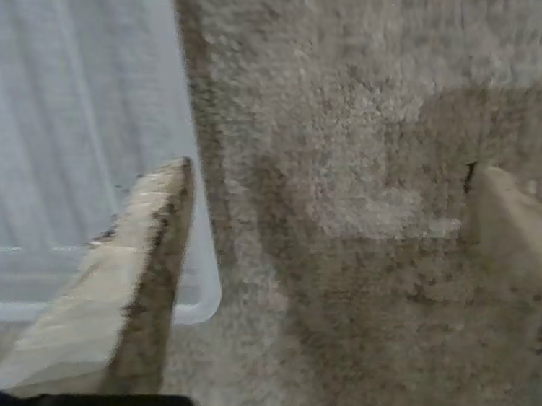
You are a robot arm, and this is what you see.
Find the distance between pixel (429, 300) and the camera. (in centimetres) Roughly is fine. 19 centimeters
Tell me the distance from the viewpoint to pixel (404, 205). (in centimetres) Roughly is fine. 18 centimeters
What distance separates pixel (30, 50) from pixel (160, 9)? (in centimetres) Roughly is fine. 6 centimeters
